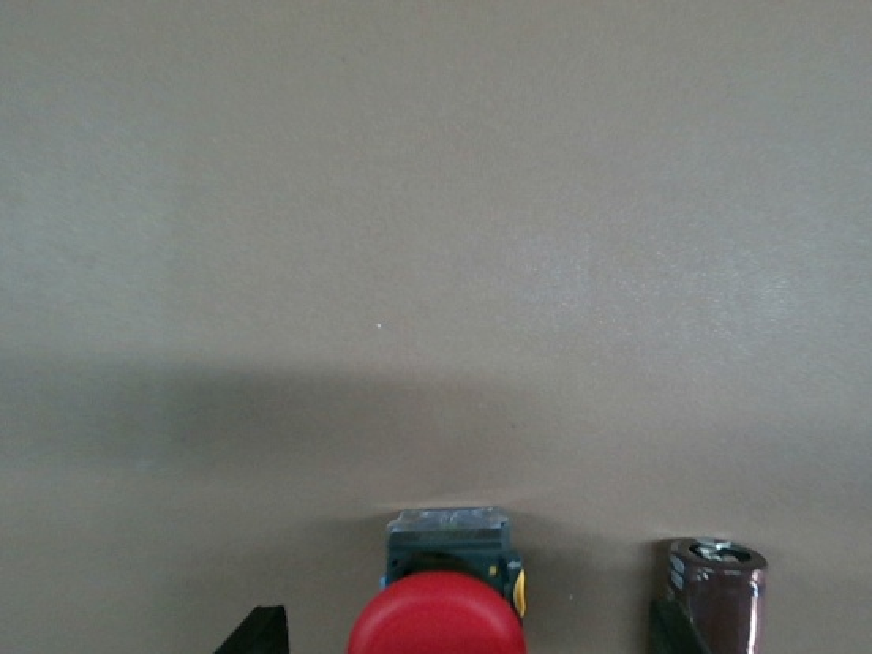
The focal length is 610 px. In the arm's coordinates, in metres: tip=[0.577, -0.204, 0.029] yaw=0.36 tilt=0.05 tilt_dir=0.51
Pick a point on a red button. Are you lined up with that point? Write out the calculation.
Red button: at (436, 648)
Spot straight below the gripper: (472, 617)
Error right in the image ≈ -0.007 m
Error up in the image ≈ 0.010 m (as if seen from straight overhead; perspective puts the point's pixel below the landing spot)
Image right, in the arm's axes = (cos(yaw), sin(yaw)) = (cos(0.36), sin(0.36)) = (0.936, 0.352)
Image up, in the arm's axes = (-sin(yaw), cos(yaw)) = (-0.352, 0.936)
Move = error right × image right + error up × image up = -0.007 × (0.936, 0.352) + 0.010 × (-0.352, 0.936) = (-0.010, 0.007) m
Target = tip + move = (0.577, -0.204) + (-0.010, 0.007) = (0.567, -0.197) m
Distance to move = √((-0.010)² + 0.007²) = 0.012 m
Lined up (within 0.02 m)? 0.012 < 0.02, so yes
